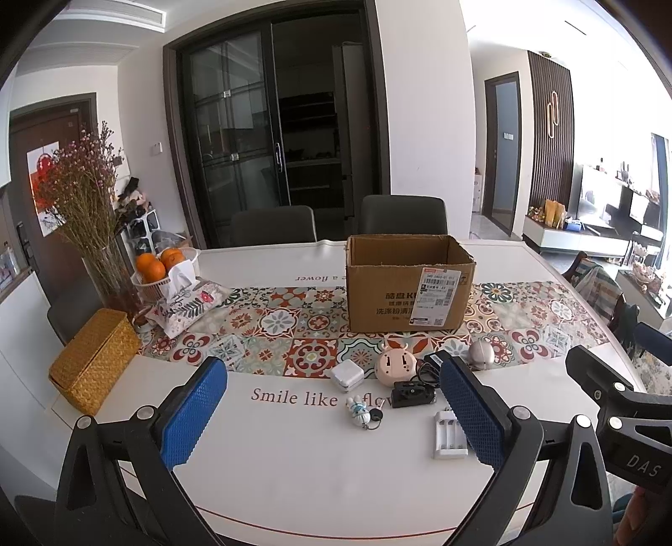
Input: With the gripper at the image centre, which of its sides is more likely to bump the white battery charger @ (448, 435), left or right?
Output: Right
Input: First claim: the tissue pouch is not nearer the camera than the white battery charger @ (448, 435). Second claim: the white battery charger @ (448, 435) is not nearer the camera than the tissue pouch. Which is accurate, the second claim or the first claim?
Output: The first claim
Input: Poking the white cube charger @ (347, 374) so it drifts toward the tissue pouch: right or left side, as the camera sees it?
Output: Right
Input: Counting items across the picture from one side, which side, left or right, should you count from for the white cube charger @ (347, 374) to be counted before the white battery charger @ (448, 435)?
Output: Left
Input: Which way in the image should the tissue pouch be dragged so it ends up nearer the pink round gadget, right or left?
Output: Right
